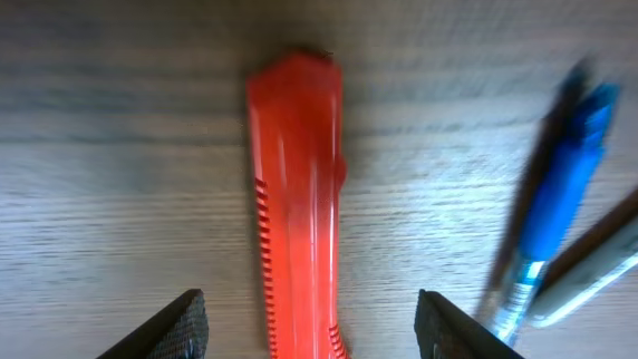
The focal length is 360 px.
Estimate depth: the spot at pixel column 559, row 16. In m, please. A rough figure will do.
Around 0.10 m.
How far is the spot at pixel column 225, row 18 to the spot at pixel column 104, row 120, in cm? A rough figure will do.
5 cm or so.
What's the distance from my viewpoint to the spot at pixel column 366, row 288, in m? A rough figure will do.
The spot at pixel column 366, row 288 sits about 0.15 m away.
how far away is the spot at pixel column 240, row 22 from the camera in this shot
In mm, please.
Close to 94 mm.
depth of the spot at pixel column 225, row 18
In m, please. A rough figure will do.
The camera is 0.09 m from the spot at pixel column 225, row 18.
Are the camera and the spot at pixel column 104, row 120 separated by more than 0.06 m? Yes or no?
Yes
